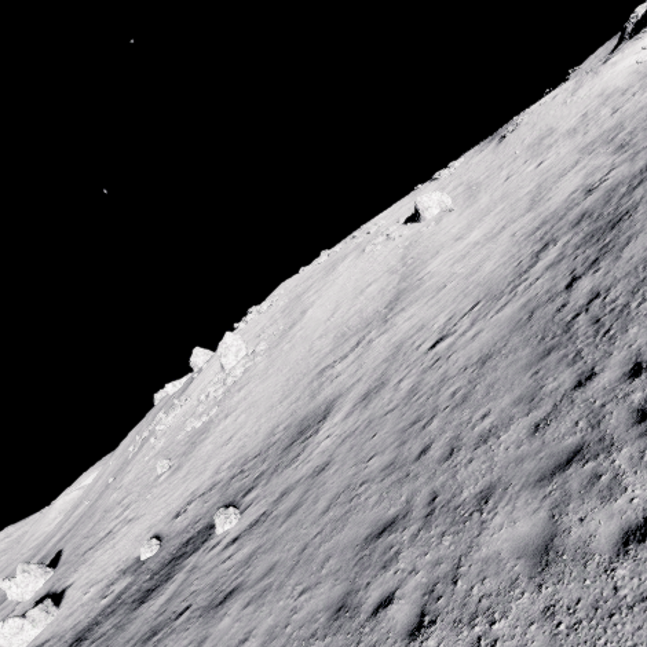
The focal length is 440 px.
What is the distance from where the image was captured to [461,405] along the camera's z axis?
1181cm

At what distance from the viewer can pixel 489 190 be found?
3609 centimetres

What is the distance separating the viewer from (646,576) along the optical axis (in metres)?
4.98

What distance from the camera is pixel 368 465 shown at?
1276 centimetres

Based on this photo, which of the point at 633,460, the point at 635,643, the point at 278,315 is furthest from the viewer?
the point at 278,315

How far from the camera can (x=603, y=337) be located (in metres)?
9.72

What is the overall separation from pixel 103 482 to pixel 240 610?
60.2m

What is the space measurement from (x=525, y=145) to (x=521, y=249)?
2630cm

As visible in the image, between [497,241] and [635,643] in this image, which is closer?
[635,643]

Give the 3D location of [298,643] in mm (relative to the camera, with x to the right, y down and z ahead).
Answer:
(-489, 6026, 8274)

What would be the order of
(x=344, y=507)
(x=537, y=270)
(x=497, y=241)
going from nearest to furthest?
(x=344, y=507), (x=537, y=270), (x=497, y=241)

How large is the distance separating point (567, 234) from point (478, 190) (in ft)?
74.1

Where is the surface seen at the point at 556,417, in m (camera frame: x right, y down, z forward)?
(4.50, 1.83, 8.52)

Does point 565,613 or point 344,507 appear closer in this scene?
point 565,613

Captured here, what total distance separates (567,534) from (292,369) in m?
26.4

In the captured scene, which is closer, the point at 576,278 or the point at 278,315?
the point at 576,278

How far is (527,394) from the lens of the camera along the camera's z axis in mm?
9957

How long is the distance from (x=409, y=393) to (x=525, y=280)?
6.31 meters

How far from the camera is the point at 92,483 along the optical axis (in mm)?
71177

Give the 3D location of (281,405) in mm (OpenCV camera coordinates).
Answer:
(-2633, 5101, 27273)

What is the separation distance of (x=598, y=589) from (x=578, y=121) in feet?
130

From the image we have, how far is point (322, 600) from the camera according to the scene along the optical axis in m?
8.86

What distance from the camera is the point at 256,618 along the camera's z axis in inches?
396
